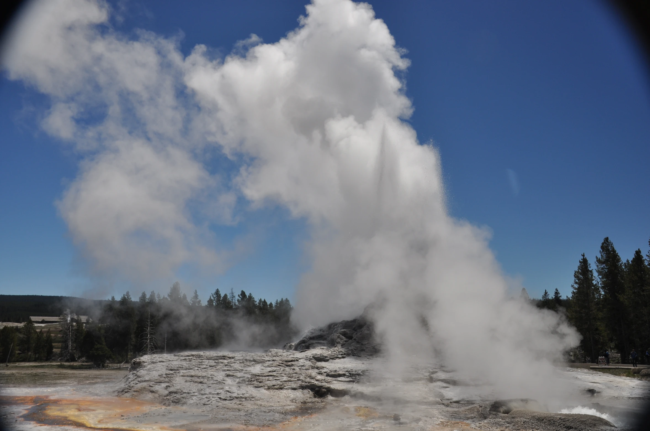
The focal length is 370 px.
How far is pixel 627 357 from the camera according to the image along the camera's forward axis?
29.5 m

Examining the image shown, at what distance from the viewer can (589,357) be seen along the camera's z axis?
34.5 m

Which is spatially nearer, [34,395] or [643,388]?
[643,388]

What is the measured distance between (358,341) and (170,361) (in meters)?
8.98

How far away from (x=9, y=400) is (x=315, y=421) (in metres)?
12.8

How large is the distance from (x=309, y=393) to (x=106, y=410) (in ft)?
23.4

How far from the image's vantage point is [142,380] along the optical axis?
15992 mm

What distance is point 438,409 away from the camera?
1140 cm

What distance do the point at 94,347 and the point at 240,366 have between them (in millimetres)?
30294

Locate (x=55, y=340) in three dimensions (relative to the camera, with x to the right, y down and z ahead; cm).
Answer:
(-4893, 2278, 6719)

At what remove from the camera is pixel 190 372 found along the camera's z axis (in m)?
16.1

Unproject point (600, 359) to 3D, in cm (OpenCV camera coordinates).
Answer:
(2364, 1234, 3172)

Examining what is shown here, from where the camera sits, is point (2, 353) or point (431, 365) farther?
point (2, 353)

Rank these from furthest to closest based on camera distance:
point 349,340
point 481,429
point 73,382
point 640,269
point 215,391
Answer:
point 640,269 → point 73,382 → point 349,340 → point 215,391 → point 481,429

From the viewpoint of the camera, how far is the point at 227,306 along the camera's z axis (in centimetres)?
5369

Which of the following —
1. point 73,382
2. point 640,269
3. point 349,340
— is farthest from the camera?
point 640,269

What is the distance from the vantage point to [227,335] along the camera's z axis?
45719 mm

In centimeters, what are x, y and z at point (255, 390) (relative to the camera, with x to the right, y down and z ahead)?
(-271, 680, 1434)

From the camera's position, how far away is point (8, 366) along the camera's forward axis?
34.7m

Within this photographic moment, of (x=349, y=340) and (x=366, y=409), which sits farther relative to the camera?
(x=349, y=340)

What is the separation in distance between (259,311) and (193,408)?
1537 inches

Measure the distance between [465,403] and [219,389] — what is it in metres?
9.11

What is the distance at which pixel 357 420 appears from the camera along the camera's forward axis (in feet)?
35.2
